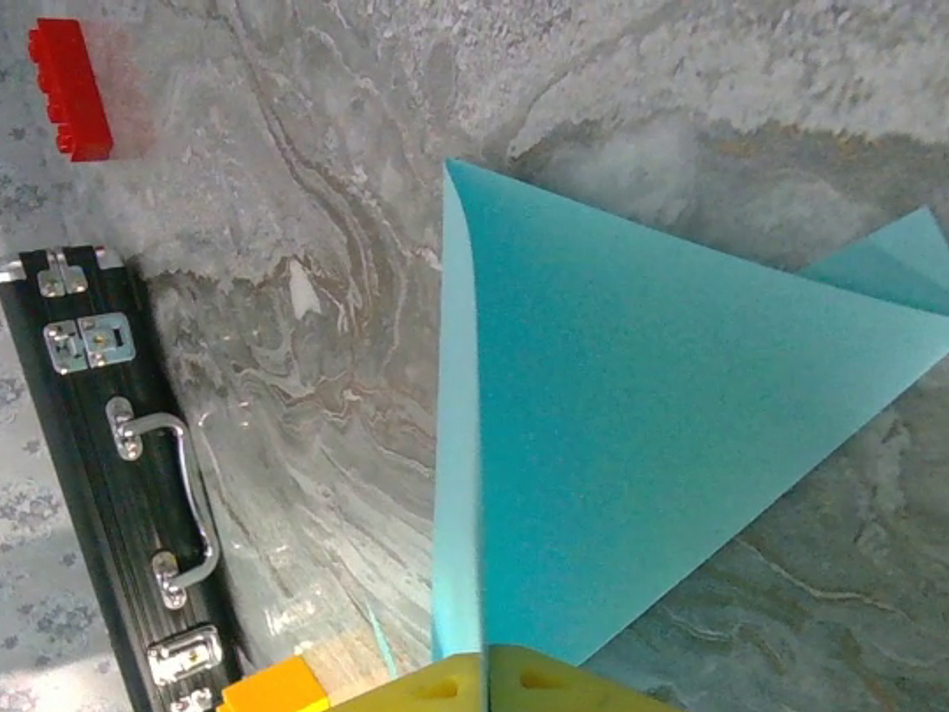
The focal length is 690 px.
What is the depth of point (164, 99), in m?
0.272
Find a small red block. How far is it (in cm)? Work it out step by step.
Location: (55, 43)
Endpoints: (46, 96), (95, 82)
Apparent size = √((95 − 46)² + (96 − 82)²) = 51 px
Actual size ≈ 2.6 cm
Distance from the camera = focal length × actual size ÷ apparent size = 690 × 2.6 ÷ 51 = 35.2 cm
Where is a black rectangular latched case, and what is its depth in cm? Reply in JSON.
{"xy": [79, 315], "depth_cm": 37.1}
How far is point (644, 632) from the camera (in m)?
0.123
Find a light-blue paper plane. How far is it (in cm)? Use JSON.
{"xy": [645, 382], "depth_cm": 9.9}
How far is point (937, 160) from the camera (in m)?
0.068
